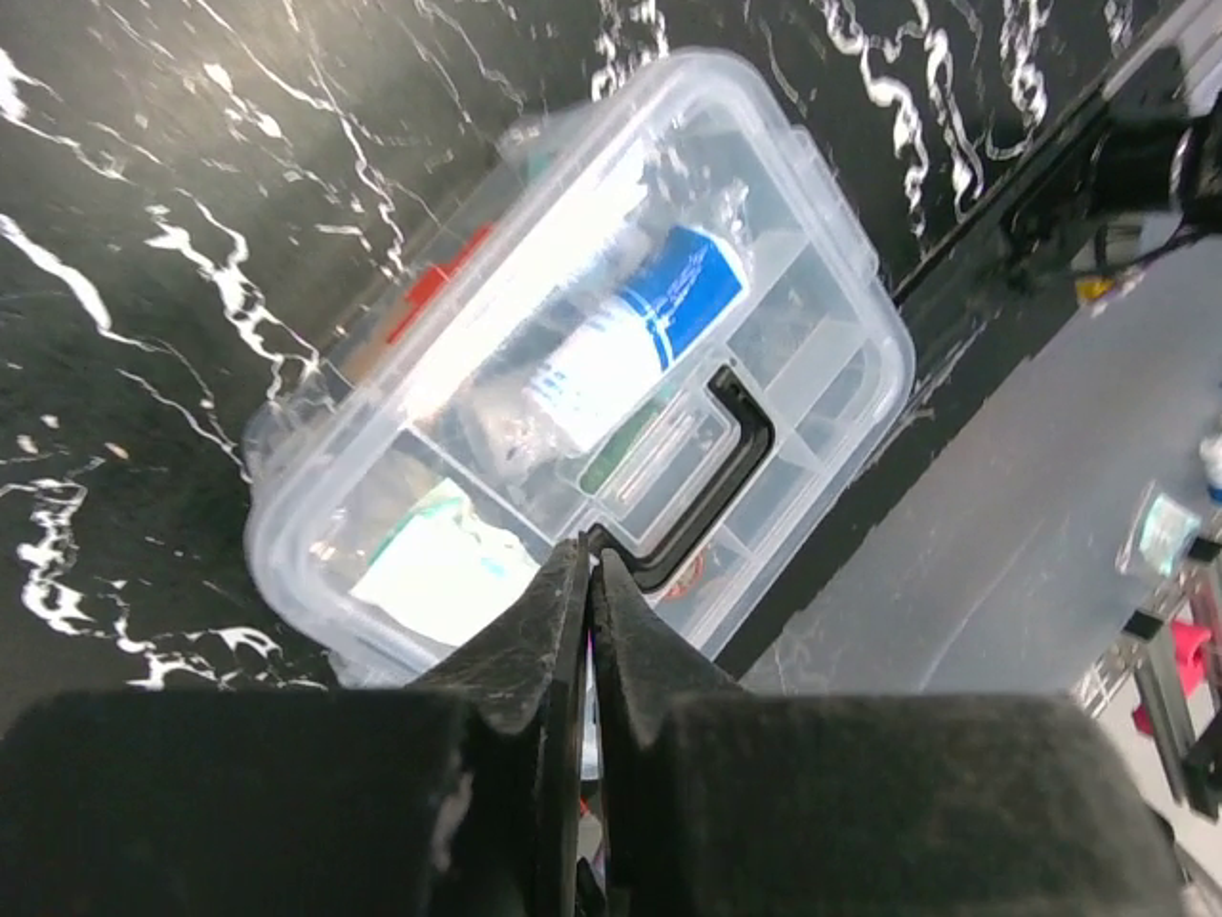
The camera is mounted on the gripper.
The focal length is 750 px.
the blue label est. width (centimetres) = 4
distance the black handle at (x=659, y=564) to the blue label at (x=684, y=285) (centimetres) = 10
